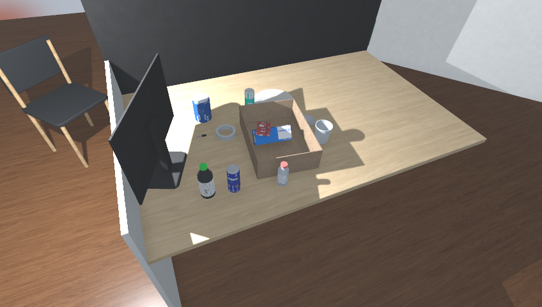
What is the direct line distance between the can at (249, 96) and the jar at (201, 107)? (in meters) Roughly 0.26 m.
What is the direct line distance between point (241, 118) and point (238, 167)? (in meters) Roughly 0.39 m.
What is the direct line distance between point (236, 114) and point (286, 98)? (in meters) Roughly 0.33 m.
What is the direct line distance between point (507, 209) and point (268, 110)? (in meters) Roughly 2.11 m.
